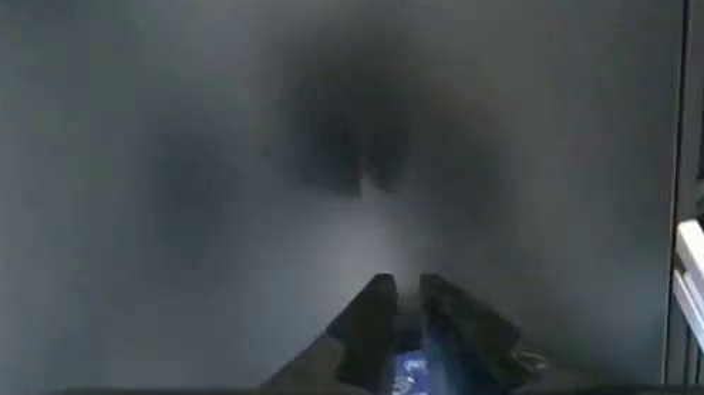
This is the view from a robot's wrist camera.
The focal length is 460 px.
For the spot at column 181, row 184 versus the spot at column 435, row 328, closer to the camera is the spot at column 435, row 328.
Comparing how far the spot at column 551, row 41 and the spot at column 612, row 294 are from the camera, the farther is the spot at column 612, row 294.
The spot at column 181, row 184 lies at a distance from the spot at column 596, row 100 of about 13 centimetres.
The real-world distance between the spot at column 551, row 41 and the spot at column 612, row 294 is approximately 10 centimetres.
